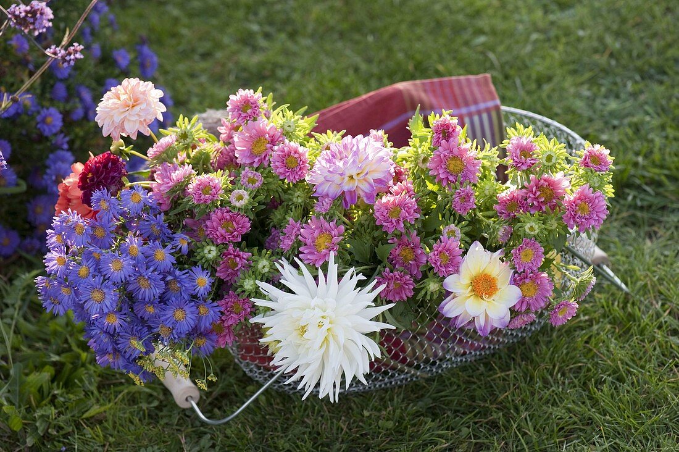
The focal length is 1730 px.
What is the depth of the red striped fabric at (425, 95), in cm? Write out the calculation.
Edge pixels: (318, 112), (501, 110)
Actual size ≈ 21.8 cm
Apparent size = √((501 − 318)² + (112 − 110)²) = 183 px
Distance = focal length × actual size ÷ apparent size = 1730 × 21.8 ÷ 183 = 206.1 cm
